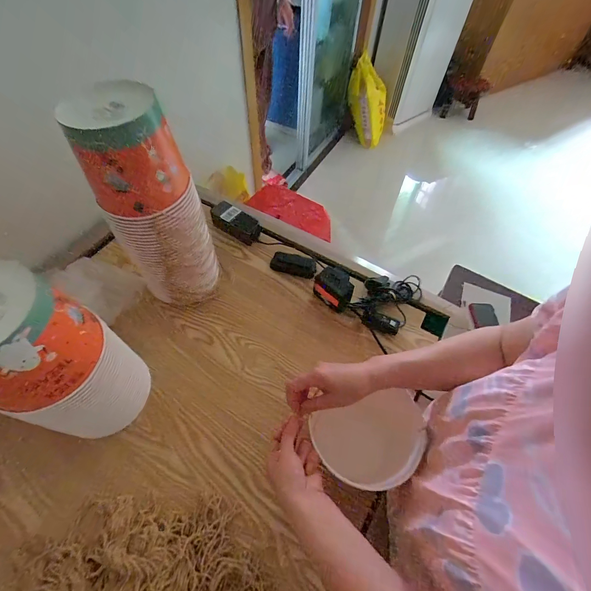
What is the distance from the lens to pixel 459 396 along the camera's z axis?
0.393 m

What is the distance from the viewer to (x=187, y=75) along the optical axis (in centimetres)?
105.5

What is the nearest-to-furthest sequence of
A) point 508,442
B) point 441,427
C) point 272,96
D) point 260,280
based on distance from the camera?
1. point 508,442
2. point 441,427
3. point 260,280
4. point 272,96

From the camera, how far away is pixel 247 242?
798 millimetres

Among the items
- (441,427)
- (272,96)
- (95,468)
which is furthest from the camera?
(272,96)

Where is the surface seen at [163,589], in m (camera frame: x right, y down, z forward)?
(-0.175, 0.387, 0.418)

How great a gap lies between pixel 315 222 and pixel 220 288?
604mm

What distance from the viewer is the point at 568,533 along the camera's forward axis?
0.211 metres

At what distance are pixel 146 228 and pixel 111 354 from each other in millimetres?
238

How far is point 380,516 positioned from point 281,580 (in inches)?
7.86

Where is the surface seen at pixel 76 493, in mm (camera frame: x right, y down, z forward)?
(-360, 324, 513)

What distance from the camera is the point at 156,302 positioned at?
70.2cm

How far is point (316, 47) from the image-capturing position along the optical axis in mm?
1419

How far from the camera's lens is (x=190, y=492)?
1.681 ft

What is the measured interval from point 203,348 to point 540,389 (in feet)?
1.811

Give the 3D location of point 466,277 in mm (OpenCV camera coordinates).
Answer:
(638, -67, 1208)

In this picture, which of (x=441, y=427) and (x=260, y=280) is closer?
(x=441, y=427)

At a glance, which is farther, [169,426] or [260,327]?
[260,327]

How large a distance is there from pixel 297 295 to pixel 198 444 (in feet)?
1.188

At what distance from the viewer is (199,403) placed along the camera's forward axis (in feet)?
1.970

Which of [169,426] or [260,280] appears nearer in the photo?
[169,426]

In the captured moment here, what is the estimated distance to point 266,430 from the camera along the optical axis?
580mm

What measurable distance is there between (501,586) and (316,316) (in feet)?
1.661
